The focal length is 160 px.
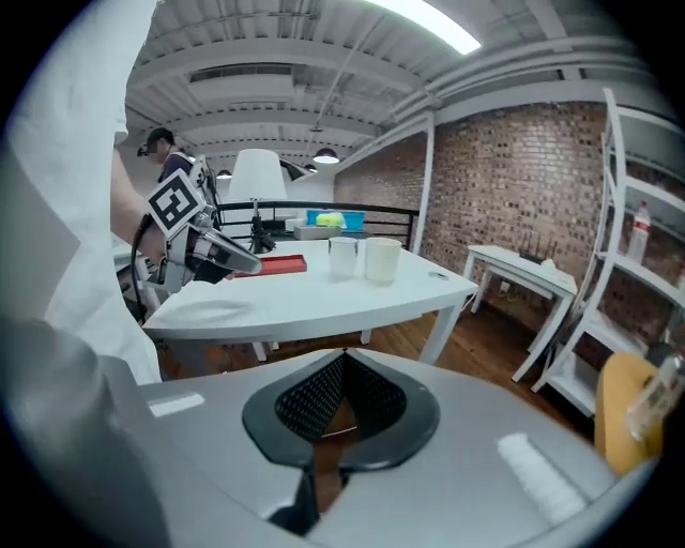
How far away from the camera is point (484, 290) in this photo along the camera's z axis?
1543mm

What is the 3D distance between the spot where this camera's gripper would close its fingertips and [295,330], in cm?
18.1

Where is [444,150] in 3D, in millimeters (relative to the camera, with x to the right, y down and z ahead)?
(1518, -1829, 1912)

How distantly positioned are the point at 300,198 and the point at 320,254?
5.90 metres

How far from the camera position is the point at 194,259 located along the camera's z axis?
6.77 inches

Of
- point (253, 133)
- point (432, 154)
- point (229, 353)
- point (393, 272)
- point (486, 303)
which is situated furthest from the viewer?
point (253, 133)

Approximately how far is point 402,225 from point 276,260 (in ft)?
8.71

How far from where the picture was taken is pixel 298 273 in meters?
0.43

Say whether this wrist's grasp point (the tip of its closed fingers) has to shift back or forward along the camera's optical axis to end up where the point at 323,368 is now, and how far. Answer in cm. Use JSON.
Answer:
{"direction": "back", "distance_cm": 2.8}

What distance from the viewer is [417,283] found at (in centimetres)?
42.1

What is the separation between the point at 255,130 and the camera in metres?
3.22

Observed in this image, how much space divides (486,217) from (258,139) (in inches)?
235.12

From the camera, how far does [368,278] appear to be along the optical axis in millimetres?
429

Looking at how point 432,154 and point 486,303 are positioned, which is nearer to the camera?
point 486,303

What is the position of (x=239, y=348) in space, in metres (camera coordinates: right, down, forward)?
(-0.787, 0.583, 1.011)

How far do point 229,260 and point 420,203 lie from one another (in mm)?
3067

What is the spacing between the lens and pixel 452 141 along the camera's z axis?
5.750 ft

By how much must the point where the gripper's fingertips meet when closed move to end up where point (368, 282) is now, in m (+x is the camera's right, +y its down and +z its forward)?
(0.067, -0.022, 0.303)

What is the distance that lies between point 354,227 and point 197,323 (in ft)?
3.66

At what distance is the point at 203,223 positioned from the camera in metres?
0.17

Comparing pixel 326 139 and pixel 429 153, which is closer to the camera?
pixel 429 153

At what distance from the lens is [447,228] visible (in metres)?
2.14

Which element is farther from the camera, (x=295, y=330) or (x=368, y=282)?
(x=368, y=282)

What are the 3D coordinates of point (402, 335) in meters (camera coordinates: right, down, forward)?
(0.498, 0.565, 1.300)

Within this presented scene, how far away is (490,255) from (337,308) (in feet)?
4.22

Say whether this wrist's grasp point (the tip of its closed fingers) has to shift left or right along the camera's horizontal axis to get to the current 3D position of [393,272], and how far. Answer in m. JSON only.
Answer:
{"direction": "right", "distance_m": 0.133}

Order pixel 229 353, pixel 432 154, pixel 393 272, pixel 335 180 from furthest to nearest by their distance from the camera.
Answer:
1. pixel 335 180
2. pixel 432 154
3. pixel 229 353
4. pixel 393 272
